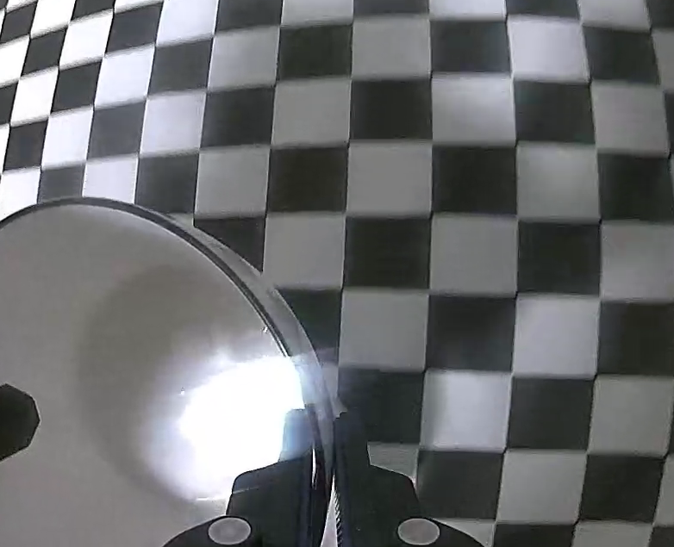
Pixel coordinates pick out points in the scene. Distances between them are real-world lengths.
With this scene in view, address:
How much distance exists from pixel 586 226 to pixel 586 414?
94mm

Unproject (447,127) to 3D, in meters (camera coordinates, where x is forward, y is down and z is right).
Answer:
(0.265, -0.076, 0.058)

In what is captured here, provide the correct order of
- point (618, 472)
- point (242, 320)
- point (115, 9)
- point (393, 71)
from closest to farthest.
point (242, 320)
point (618, 472)
point (393, 71)
point (115, 9)

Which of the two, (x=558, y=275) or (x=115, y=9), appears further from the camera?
(x=115, y=9)

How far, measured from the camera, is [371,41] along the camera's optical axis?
0.912ft

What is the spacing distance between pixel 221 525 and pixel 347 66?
256mm

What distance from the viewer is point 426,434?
25.4 centimetres

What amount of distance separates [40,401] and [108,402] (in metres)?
0.023

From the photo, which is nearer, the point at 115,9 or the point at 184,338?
the point at 184,338

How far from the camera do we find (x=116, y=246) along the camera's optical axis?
0.441 feet

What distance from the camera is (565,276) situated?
246mm

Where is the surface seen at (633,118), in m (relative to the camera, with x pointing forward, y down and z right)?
(0.244, -0.084, 0.158)

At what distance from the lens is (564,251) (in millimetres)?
247

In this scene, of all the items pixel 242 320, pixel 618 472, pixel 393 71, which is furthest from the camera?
pixel 393 71

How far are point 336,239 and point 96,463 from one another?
0.163m

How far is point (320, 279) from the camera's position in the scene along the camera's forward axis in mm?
273

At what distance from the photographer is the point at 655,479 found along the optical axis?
0.224m

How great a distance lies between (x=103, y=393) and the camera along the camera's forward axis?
0.157 m

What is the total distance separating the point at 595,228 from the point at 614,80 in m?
0.085

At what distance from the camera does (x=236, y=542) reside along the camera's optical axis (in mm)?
75

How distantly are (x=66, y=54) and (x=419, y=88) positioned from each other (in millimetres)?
254

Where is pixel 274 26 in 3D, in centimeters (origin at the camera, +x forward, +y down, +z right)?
(29.2, -14.8, -3.6)

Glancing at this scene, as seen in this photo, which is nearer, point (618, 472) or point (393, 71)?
point (618, 472)
